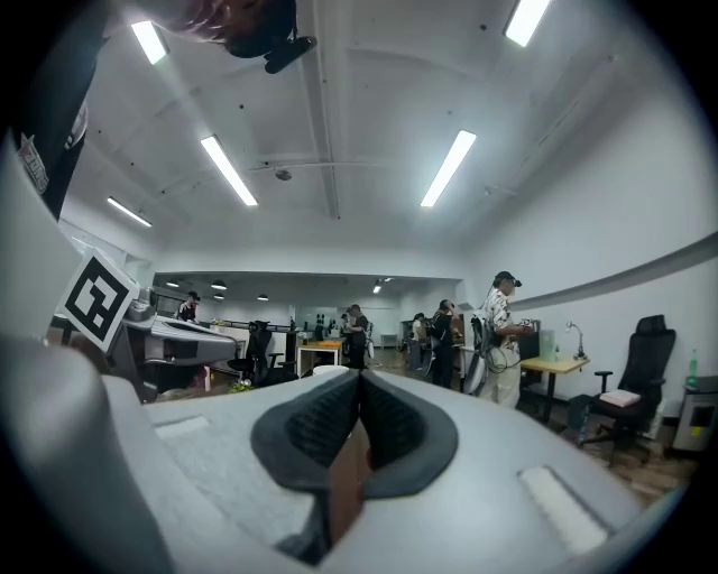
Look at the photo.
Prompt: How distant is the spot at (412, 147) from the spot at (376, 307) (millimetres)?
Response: approximately 4403 mm

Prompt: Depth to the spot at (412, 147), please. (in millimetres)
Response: approximately 1858 mm

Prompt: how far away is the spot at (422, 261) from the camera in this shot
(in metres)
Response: approximately 3.270 m

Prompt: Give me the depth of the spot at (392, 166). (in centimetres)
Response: approximately 189.3 cm

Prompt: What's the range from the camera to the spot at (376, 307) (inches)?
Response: approximately 214.2 in

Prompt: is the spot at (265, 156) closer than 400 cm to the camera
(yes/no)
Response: yes

